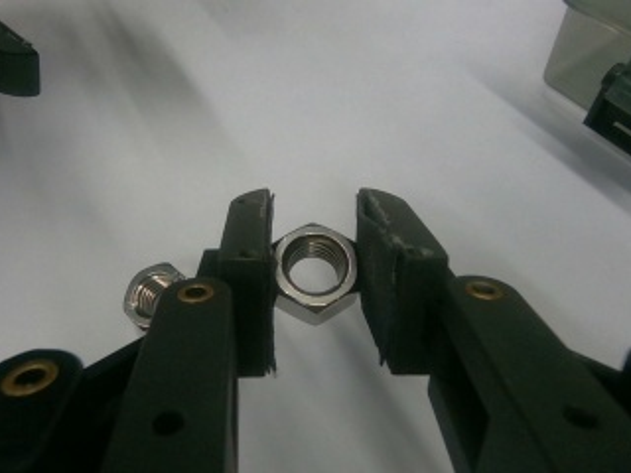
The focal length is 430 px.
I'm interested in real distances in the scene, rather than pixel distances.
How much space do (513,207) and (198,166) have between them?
114 millimetres

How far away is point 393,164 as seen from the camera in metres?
0.154

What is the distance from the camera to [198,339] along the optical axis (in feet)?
0.199

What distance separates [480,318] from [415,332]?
15 mm

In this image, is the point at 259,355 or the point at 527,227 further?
the point at 527,227

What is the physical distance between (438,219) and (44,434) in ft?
0.398

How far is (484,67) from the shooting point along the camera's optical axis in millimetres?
168

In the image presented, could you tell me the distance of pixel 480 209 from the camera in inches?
5.55

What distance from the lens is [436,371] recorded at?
7.9 centimetres

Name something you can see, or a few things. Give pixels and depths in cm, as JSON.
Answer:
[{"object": "silver hexagonal metal nut", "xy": [314, 270], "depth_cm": 13.0}]

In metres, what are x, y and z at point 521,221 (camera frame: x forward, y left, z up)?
(0.137, -0.063, 0.005)

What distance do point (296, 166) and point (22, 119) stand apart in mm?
148

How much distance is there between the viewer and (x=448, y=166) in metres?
0.150

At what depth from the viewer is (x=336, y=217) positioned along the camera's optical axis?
0.148 metres

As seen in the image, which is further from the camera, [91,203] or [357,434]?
[91,203]

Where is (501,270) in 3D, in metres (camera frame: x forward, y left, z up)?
(0.131, -0.055, -0.010)

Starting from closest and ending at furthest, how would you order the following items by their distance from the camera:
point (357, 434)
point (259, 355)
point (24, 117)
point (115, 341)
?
point (259, 355) → point (357, 434) → point (115, 341) → point (24, 117)

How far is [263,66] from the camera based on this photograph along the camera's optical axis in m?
0.188
